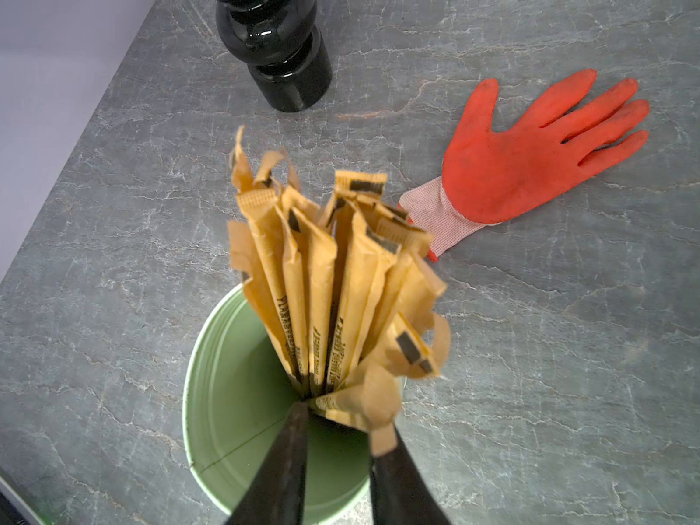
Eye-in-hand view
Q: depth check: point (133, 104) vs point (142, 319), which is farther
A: point (133, 104)
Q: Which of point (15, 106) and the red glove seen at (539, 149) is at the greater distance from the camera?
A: point (15, 106)
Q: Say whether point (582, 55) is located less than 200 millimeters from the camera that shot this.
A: no
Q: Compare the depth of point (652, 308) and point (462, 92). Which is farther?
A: point (462, 92)
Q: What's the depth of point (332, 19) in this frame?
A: approx. 378 millimeters
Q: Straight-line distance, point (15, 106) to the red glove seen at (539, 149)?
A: approx. 648 millimeters
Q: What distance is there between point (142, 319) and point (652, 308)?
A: approx. 493 millimeters
